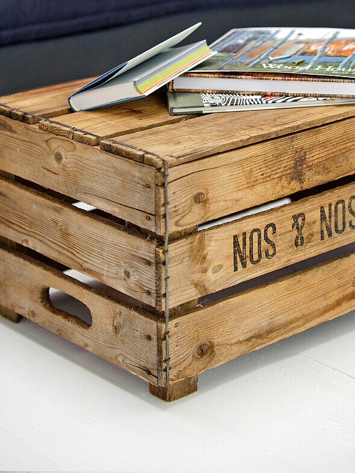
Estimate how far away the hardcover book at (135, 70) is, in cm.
198.1
